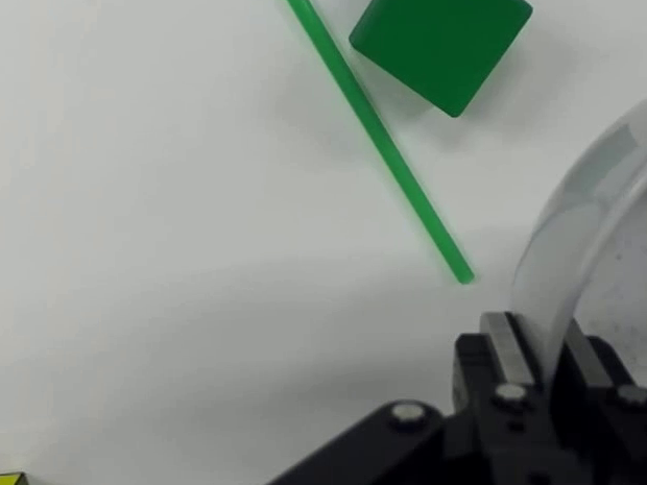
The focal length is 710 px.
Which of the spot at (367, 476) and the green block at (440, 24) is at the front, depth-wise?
spot at (367, 476)
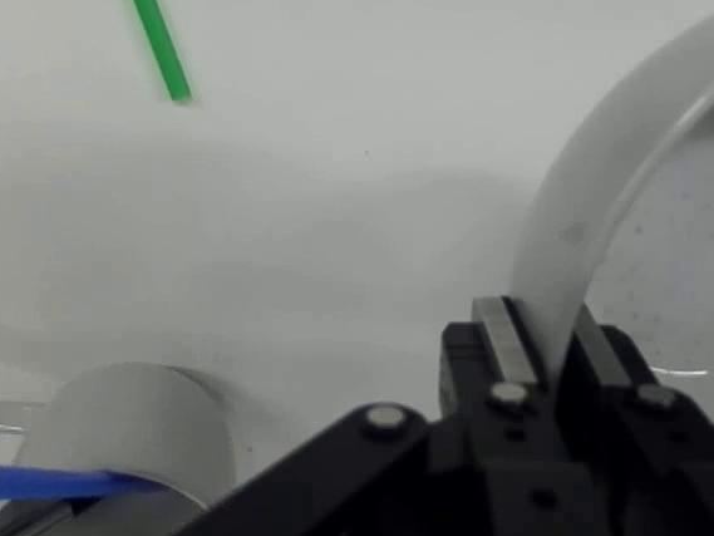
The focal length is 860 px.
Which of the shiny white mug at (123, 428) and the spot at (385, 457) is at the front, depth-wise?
spot at (385, 457)
